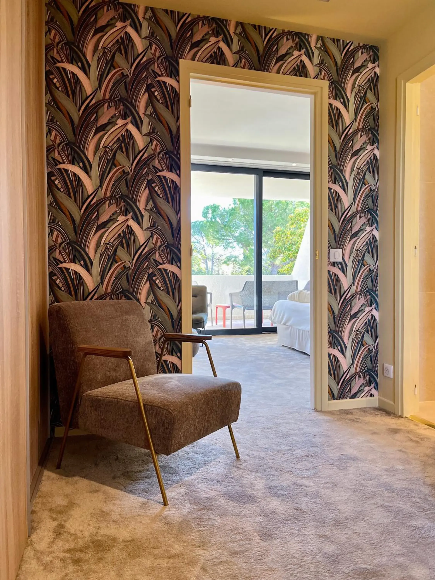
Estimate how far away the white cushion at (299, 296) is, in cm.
582.8
